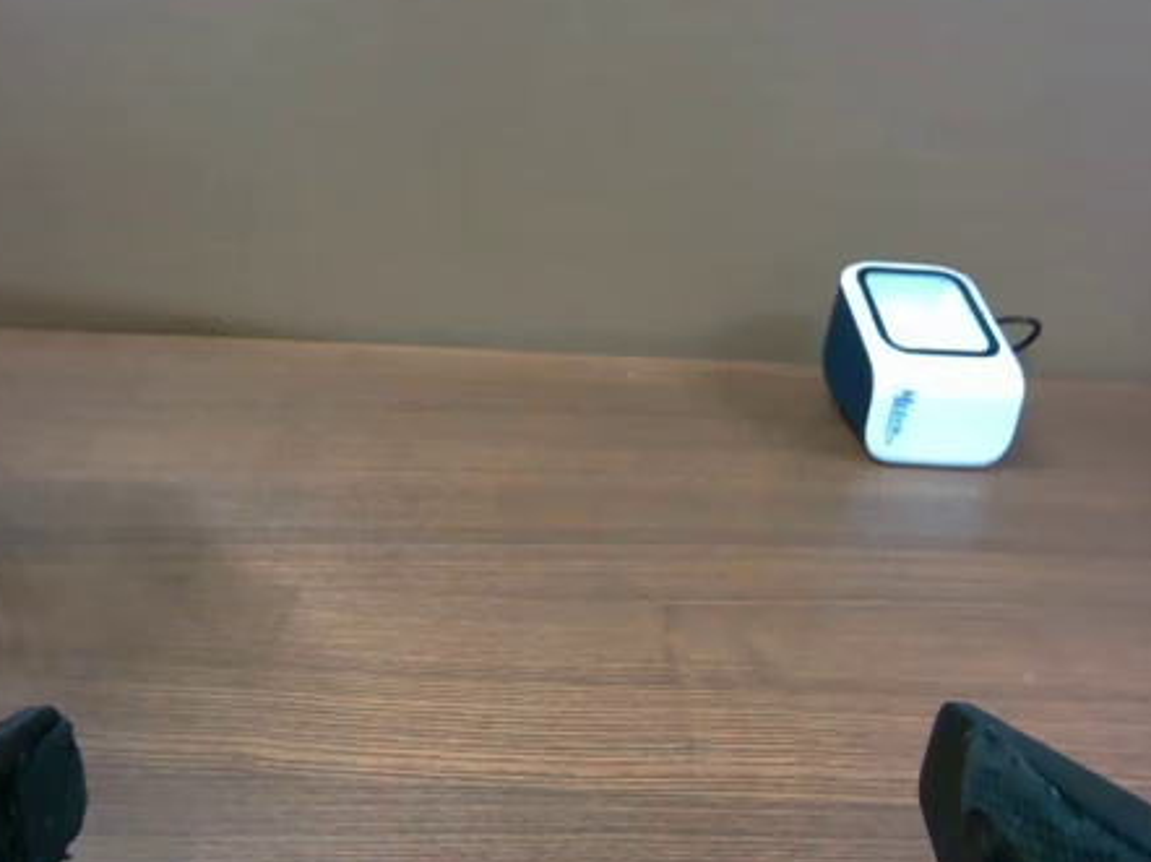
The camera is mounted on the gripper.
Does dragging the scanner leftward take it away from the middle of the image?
no
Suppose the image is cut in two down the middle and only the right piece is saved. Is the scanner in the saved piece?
yes
